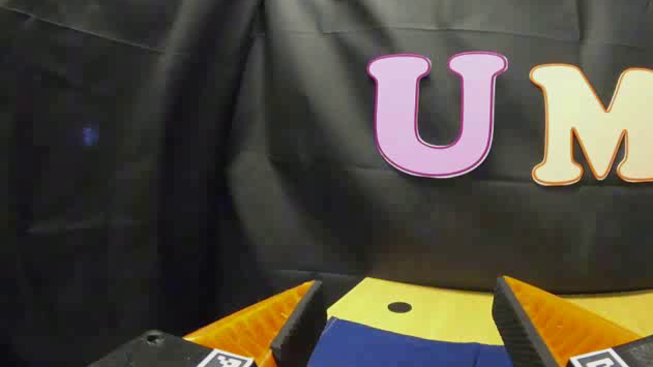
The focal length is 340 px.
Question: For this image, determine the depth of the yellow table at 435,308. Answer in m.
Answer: The yellow table at 435,308 sits about 0.643 m away.

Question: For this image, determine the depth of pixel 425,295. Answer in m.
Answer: Pixel 425,295 sits about 0.716 m away.

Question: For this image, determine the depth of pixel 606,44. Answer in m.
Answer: Pixel 606,44 sits about 0.488 m away.

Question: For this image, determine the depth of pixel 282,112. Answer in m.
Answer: Pixel 282,112 sits about 0.878 m away.

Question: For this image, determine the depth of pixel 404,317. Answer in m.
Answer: Pixel 404,317 sits about 0.616 m away.

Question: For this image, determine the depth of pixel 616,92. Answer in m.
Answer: Pixel 616,92 sits about 0.485 m away.

